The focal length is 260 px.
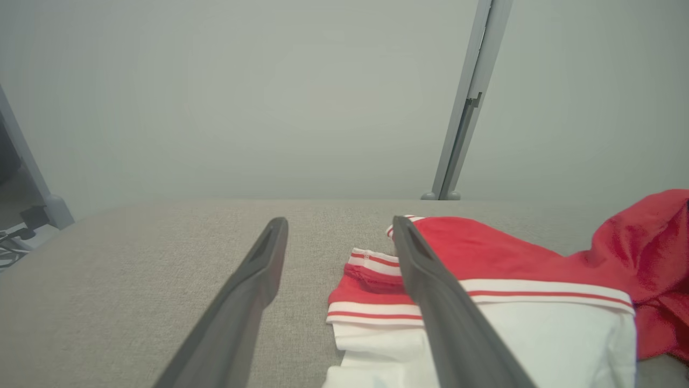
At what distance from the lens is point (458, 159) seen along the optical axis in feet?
2.29

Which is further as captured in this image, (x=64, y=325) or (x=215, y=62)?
(x=215, y=62)

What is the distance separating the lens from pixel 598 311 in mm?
179

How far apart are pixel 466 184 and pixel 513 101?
0.759 ft

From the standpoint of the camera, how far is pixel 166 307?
21.4cm

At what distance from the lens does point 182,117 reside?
56.7 centimetres

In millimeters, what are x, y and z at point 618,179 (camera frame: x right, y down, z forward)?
(844, -82, 772)

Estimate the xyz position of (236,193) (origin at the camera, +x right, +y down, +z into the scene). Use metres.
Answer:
(-0.274, -0.032, 0.669)

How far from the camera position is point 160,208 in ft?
1.21

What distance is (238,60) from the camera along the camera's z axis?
20.75 inches

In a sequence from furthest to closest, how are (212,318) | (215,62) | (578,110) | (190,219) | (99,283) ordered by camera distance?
(578,110) > (215,62) > (190,219) > (99,283) > (212,318)

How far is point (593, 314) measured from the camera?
17.7 cm

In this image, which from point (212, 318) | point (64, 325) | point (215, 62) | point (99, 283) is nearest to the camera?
point (212, 318)

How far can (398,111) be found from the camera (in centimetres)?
61.4

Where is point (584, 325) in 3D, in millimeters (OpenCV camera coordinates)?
(163, 81, 171)

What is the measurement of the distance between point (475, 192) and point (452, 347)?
2.564 ft

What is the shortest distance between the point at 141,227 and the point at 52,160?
506 millimetres

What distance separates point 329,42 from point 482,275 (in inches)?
20.66

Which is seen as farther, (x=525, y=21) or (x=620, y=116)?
(x=620, y=116)

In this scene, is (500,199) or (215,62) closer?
(215,62)

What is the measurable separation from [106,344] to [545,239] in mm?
459

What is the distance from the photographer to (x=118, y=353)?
179mm

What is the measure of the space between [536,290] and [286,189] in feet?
1.90
